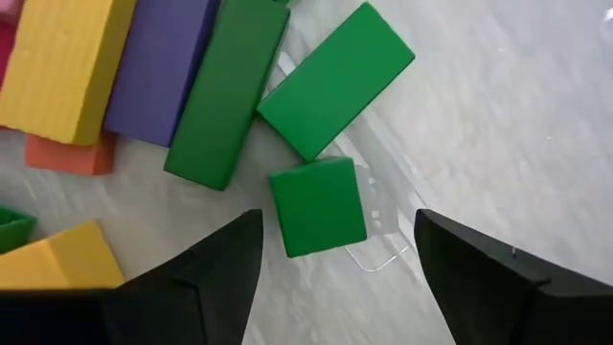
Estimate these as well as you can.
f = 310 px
Which way should the purple block at (157, 66) be pushed to move it toward the middle of the photo, left or right?

right

Would a right-to-left scan of this photo reach the short green block at (318, 207) before the purple block at (157, 66)?

yes

